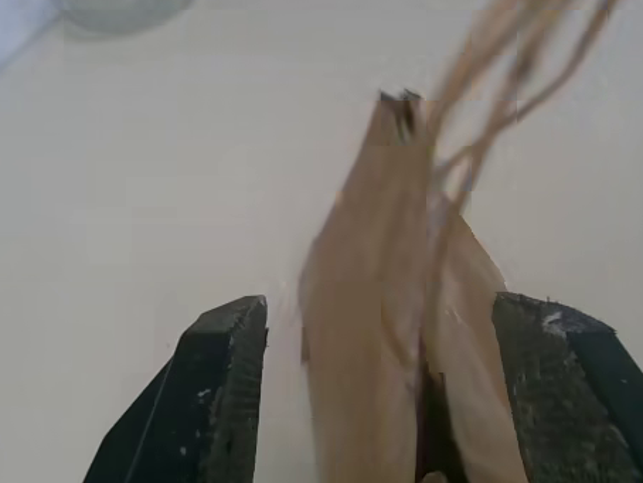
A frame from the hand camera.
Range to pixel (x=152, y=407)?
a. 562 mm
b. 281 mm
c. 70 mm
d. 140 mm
c
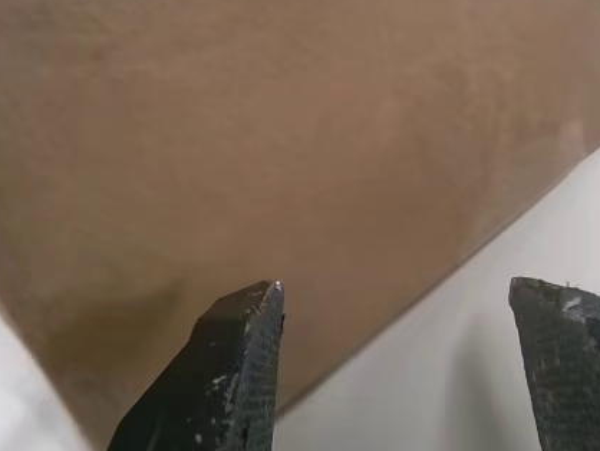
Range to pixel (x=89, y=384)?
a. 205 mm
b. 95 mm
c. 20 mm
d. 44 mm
b
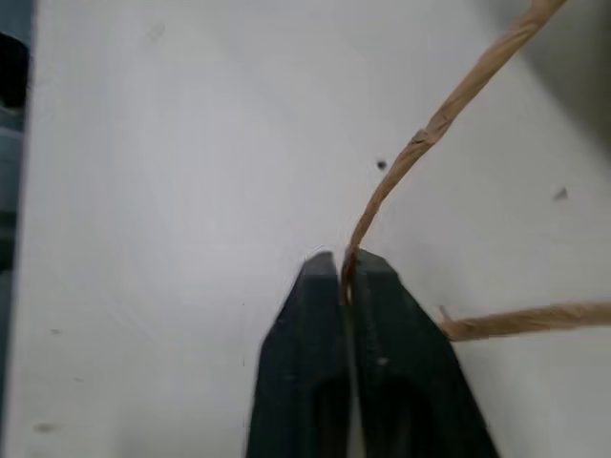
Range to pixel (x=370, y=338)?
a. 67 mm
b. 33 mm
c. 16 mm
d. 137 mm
a
